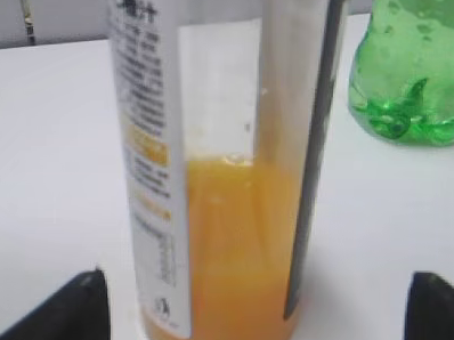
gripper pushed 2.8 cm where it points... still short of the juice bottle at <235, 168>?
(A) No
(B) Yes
(A)
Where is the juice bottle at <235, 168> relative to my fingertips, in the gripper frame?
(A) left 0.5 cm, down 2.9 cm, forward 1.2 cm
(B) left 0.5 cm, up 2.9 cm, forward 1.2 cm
(B)
